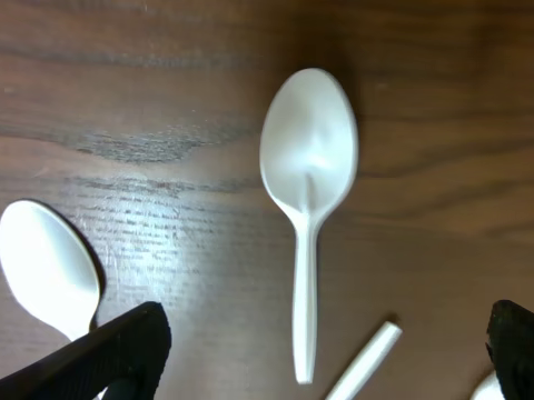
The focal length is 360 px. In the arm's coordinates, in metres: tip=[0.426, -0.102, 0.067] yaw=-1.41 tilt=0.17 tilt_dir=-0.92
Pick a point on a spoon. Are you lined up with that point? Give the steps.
Spoon: pixel (308, 139)
Spot straight below the gripper: (299, 227)
Gap right in the image ≈ 0.004 m
Gap up in the image ≈ 0.038 m
Image right, in the arm's axes = (cos(yaw), sin(yaw)) = (cos(-1.41), sin(-1.41)) = (0.160, -0.987)
Image up, in the arm's axes = (-sin(yaw), cos(yaw)) = (0.987, 0.160)
Move = gap right * image right + gap up * image up = 0.004 * (0.160, -0.987) + 0.038 * (0.987, 0.160) = (0.038, 0.002) m
New position = tip + move = (0.426, -0.102) + (0.038, 0.002) = (0.464, -0.100) m
Length of the move = sqrt(0.038^2 + 0.002^2) = 0.038 m
Lined up (within 0.02 m)? 0.038 >= 0.02, so no
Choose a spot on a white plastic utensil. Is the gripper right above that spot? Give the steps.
White plastic utensil: pixel (43, 256)
Spot straight below the gripper: (299, 227)
Gap right in the image ≈ -0.111 m
Gap up in the image ≈ -0.012 m
Image right, in the arm's axes = (cos(yaw), sin(yaw)) = (cos(-1.41), sin(-1.41)) = (0.160, -0.987)
Image up, in the arm's axes = (-sin(yaw), cos(yaw)) = (0.987, 0.160)
Move = gap right * image right + gap up * image up = -0.111 * (0.160, -0.987) + (-0.012) * (0.987, 0.160) = (-0.030, 0.108) m
New position = tip + move = (0.426, -0.102) + (-0.030, 0.108) = (0.396, 0.006) m
Length of the move = sqrt((-0.030)^2 + 0.108^2) = 0.112 m
Lined up (within 0.02 m)? 0.112 >= 0.02, so no
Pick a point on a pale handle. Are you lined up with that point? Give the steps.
Pale handle: pixel (306, 248)
Spot straight below the gripper: (299, 227)
Gap right in the image ≈ 0.004 m
Gap up in the image ≈ -0.014 m
Image right, in the arm's axes = (cos(yaw), sin(yaw)) = (cos(-1.41), sin(-1.41)) = (0.160, -0.987)
Image up, in the arm's axes = (-sin(yaw), cos(yaw)) = (0.987, 0.160)
Move = gap right * image right + gap up * image up = 0.004 * (0.160, -0.987) + (-0.014) * (0.987, 0.160) = (-0.013, -0.006) m
New position = tip + move = (0.426, -0.102) + (-0.013, -0.006) = (0.413, -0.108) m
Length of the move = sqrt((-0.013)^2 + (-0.006)^2) = 0.014 m
Lined up (within 0.02 m)? 0.014 < 0.02, so yes
